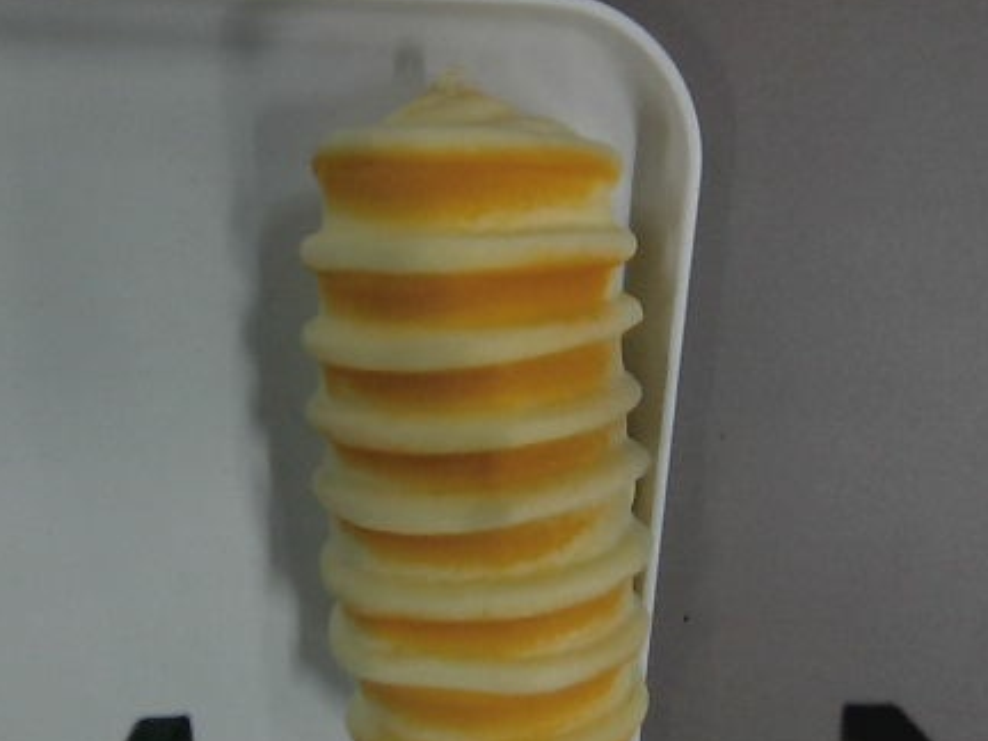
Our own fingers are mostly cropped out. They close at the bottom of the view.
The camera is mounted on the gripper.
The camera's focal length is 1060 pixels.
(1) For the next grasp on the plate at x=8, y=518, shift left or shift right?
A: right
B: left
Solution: B
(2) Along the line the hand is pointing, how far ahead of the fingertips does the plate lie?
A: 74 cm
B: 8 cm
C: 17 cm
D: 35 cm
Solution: B
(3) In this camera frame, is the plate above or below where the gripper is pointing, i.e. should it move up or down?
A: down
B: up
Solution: B
